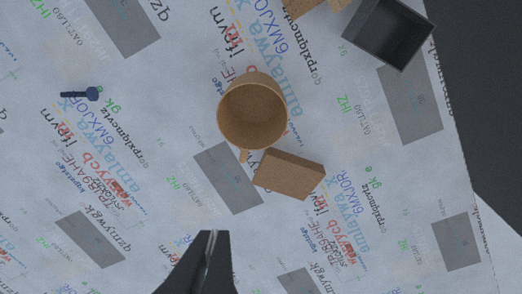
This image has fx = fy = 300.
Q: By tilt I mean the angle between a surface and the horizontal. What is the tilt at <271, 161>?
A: About 21°.
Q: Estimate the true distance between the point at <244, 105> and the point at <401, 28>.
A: About 21.5 centimeters.
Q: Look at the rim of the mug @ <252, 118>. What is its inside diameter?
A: About 7.8 centimeters.
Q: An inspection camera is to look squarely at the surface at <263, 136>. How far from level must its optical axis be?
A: About 2°.
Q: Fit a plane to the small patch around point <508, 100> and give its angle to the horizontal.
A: About 90°.
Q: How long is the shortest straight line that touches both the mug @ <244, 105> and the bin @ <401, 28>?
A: About 9.1 centimeters.
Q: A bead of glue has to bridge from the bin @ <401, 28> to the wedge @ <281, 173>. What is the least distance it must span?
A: About 16.2 centimeters.
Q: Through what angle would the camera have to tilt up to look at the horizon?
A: About 64°.
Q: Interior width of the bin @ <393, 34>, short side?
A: About 5.3 centimeters.
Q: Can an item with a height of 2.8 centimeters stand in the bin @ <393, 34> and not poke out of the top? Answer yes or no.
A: Yes.
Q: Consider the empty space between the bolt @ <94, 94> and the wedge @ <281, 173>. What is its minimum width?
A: About 23.8 centimeters.
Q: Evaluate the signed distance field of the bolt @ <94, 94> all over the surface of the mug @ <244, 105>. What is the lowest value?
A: About 17.4 centimeters.
